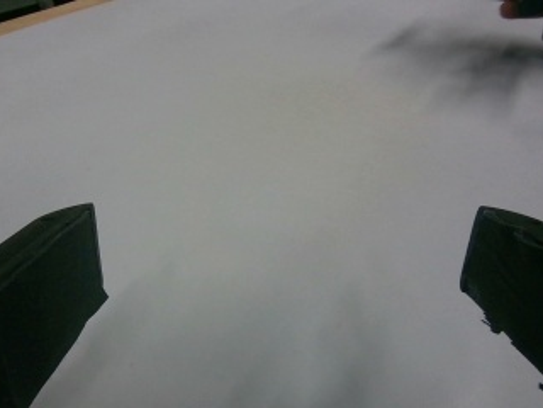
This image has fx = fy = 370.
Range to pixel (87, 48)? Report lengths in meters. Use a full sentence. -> The camera is separated from pixel (87, 48) by 0.350 meters.
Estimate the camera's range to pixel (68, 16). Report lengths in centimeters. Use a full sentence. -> Relative to the camera, pixel (68, 16) sits at a depth of 40.5 centimeters.
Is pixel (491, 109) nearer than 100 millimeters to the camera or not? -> no
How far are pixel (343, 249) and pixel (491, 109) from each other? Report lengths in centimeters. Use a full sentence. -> The distance of pixel (343, 249) from pixel (491, 109) is about 20.3 centimeters.
